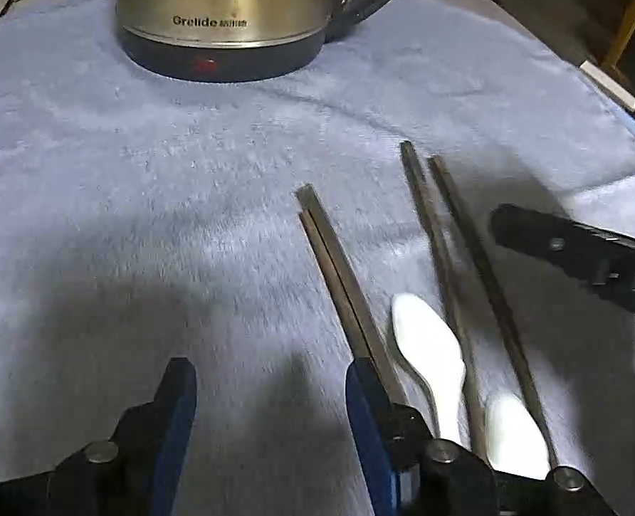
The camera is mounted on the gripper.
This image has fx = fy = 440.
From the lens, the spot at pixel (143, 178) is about 21 cm away.
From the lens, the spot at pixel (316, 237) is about 21 cm away.
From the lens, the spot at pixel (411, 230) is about 22 cm away.
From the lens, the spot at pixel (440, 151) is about 27 cm away.
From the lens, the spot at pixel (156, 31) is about 25 cm away.
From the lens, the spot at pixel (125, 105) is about 24 cm away.
